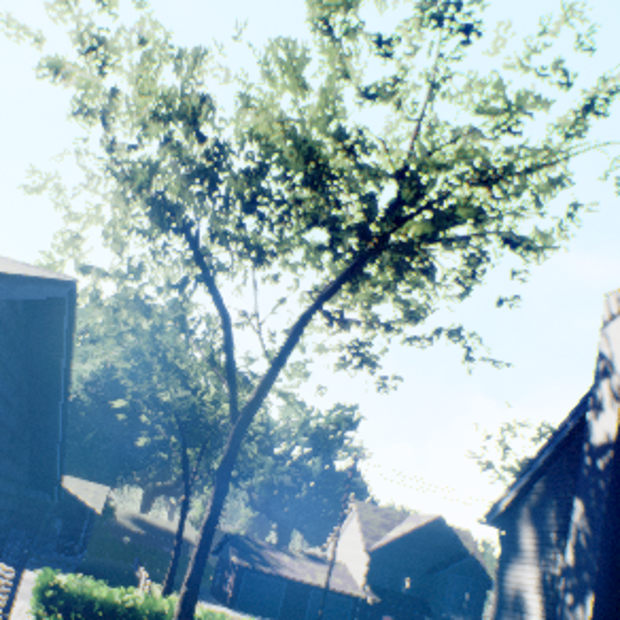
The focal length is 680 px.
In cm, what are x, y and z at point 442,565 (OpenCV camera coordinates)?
(1022, 2044, 5350)

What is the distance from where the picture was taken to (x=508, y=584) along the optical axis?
17529 millimetres

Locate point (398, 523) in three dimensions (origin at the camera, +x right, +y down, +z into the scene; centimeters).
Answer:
(733, 1866, 5839)

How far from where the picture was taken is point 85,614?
22.9 m

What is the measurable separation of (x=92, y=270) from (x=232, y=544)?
34.6 metres

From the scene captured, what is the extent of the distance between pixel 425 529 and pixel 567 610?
42735 millimetres

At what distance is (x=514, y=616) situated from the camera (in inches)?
662

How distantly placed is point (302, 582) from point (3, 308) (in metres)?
49.4

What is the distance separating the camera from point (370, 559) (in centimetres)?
5318

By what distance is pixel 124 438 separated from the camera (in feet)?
225

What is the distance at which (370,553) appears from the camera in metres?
52.9

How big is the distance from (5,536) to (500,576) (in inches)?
512

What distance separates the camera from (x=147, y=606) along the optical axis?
925 inches

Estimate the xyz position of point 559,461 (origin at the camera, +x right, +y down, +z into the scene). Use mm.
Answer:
(5995, 3871, 17498)

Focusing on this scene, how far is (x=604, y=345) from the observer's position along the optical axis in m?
16.6

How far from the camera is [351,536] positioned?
58061 mm
